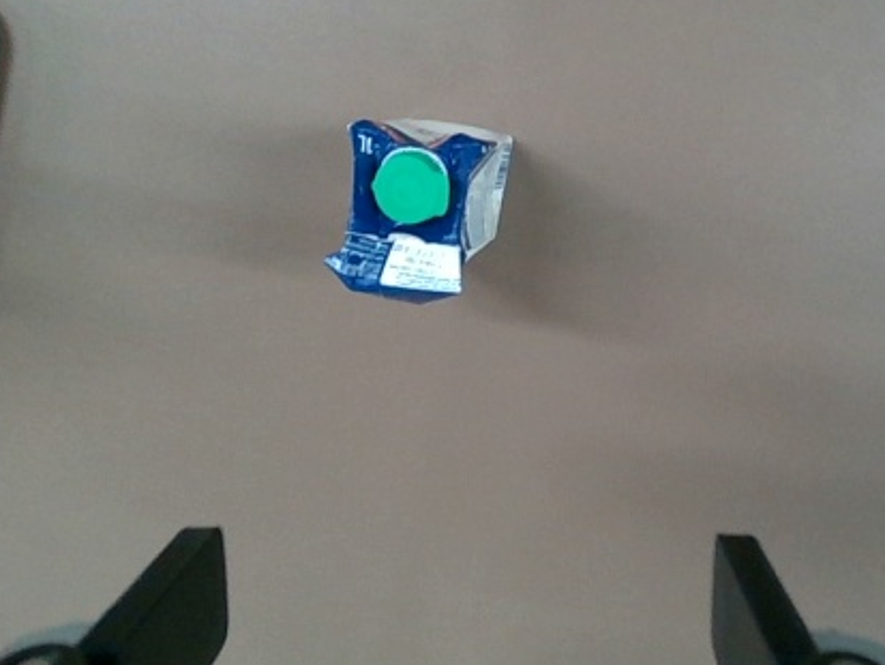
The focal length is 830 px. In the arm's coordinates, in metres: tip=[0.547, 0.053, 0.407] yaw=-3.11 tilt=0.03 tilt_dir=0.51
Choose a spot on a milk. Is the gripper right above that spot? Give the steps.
Milk: pixel (416, 213)
Going straight down, the gripper lands at: (528, 260)
Error right in the image: about -0.044 m
Error up in the image: about 0.049 m
Image right, in the arm's axes = (cos(yaw), sin(yaw)) = (cos(-3.11), sin(-3.11)) = (-1.000, -0.032)
Image up, in the arm's axes = (-sin(yaw), cos(yaw)) = (0.032, -1.000)
Move = error right * image right + error up * image up = -0.044 * (-1.000, -0.032) + 0.049 * (0.032, -1.000) = (0.046, -0.048) m
Goal = tip + move = (0.547, 0.053) + (0.046, -0.048) = (0.593, 0.005) m
Length of the move = sqrt(0.046^2 + (-0.048)^2) = 0.066 m
Lined up (within 0.02 m)? 0.066 >= 0.02, so no
